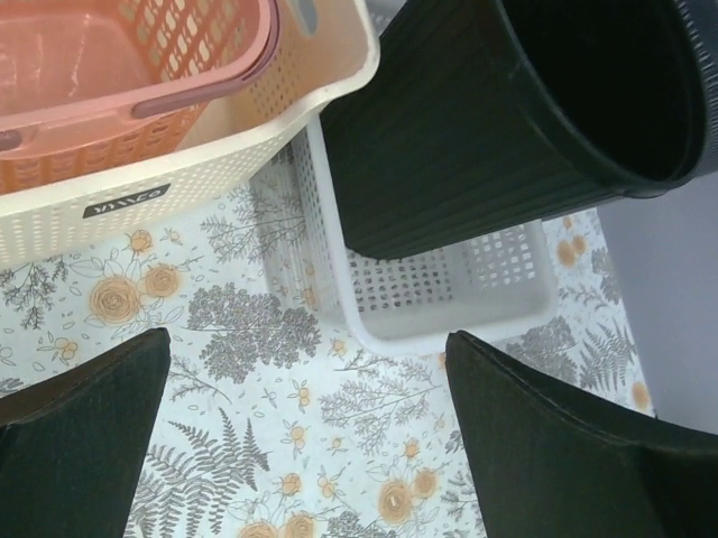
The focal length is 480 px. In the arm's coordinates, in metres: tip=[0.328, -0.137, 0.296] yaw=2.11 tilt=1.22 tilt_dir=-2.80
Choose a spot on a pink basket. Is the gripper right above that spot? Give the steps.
Pink basket: pixel (5, 68)
Where the gripper would land: (143, 388)
Error right in the picture ≈ -0.137 m
Error up in the picture ≈ 0.245 m
Picture right, in the arm's axes = (cos(yaw), sin(yaw)) = (cos(2.11), sin(2.11)) = (-0.513, 0.858)
Picture up, in the arm's axes = (-sin(yaw), cos(yaw)) = (-0.858, -0.513)
Move = error right × picture right + error up × picture up = -0.137 × (-0.513, 0.858) + 0.245 × (-0.858, -0.513) = (-0.140, -0.243) m
Target = tip + move = (0.328, -0.137) + (-0.140, -0.243) = (0.188, -0.380) m
Distance to move = √((-0.140)² + (-0.243)²) = 0.280 m
Lined up (within 0.02 m)? 0.280 ≥ 0.02, so no
